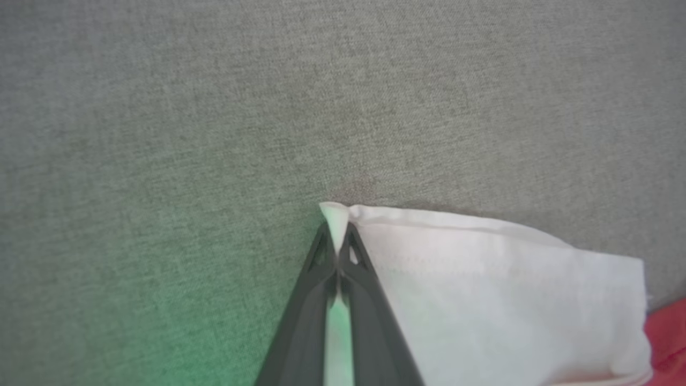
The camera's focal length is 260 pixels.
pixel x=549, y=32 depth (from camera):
13.5 centimetres
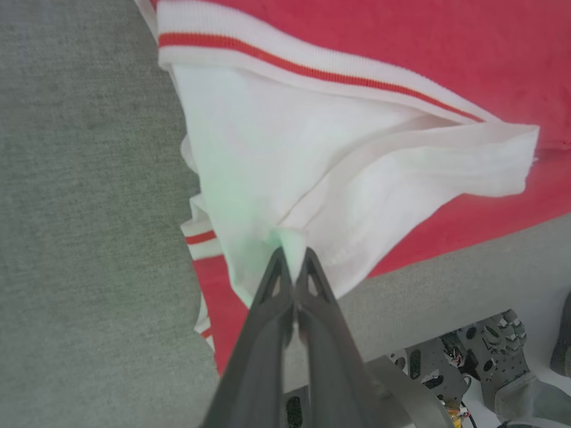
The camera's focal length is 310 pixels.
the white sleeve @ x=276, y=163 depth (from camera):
13.3 centimetres
